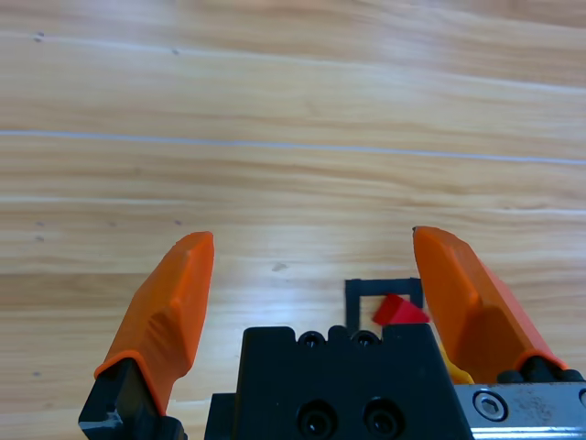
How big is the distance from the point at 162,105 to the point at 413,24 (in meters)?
0.320

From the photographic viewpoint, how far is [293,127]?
41.5 cm

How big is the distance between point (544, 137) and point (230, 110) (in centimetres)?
41.3

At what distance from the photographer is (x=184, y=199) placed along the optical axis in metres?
0.392

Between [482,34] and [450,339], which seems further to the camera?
[482,34]

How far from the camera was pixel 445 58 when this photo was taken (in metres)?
0.451

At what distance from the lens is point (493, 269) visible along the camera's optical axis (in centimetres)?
46.0

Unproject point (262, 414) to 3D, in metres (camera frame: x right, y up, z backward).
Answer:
(-0.005, -0.034, -0.064)

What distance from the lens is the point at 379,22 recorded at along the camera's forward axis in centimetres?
43.6

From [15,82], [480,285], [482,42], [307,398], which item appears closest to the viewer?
[307,398]

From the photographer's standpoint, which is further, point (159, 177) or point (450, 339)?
point (159, 177)

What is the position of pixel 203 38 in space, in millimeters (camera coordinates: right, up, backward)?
(-98, 205, -398)

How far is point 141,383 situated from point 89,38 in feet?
1.364

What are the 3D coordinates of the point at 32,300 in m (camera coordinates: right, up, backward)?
(-0.265, -0.079, -0.363)

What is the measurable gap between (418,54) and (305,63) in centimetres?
14.7

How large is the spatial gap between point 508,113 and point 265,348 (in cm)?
51.5

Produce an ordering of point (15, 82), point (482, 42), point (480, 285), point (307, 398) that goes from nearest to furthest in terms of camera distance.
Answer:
1. point (307, 398)
2. point (480, 285)
3. point (15, 82)
4. point (482, 42)

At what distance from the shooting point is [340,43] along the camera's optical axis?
0.426 meters

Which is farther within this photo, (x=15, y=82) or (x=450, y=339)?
(x=15, y=82)

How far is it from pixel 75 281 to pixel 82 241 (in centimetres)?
4.2

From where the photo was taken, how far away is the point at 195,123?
0.395 meters

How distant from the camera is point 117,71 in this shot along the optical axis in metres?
0.381

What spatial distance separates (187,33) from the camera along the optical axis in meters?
0.395
